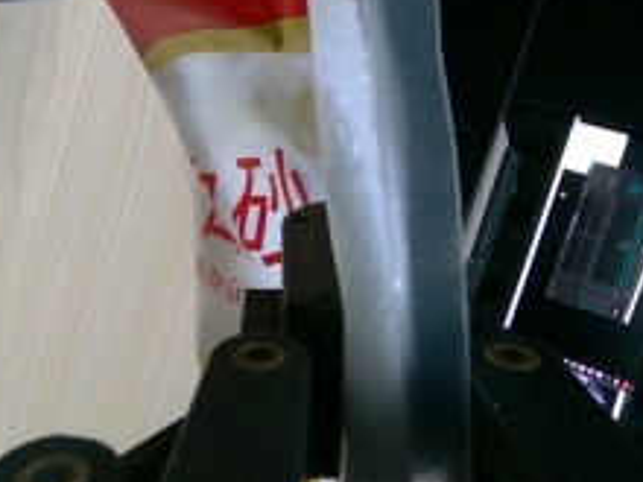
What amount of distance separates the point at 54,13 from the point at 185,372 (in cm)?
36.3

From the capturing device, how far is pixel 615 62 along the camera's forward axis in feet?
5.079

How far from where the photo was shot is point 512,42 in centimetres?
116.1

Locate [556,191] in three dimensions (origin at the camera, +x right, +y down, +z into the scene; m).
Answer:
(0.572, -0.123, 1.575)

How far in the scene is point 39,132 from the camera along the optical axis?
32.1cm

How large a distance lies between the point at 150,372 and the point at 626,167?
1344 millimetres

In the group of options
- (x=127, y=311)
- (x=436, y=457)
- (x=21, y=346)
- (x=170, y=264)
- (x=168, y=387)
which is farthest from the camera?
(x=168, y=387)

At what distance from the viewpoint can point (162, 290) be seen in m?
0.490

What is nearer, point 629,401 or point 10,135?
point 10,135

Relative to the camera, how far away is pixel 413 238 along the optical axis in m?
0.070

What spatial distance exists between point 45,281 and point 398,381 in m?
0.337

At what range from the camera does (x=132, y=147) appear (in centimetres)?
39.7

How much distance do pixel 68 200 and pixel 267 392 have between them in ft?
1.067

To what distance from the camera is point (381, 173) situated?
2.73 inches

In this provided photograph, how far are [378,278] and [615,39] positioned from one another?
1723 millimetres

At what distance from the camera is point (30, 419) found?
0.394 m

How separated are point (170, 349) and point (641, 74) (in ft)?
4.659

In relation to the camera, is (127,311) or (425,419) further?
(127,311)

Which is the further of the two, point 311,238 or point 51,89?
point 51,89

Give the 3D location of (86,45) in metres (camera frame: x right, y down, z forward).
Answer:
(-0.126, -0.105, 0.330)

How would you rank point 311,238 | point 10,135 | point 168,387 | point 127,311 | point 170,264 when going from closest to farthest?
point 311,238
point 10,135
point 127,311
point 170,264
point 168,387

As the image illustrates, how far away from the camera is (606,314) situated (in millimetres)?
1535

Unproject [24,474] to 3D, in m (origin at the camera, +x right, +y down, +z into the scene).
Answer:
(-0.027, 0.021, 0.057)
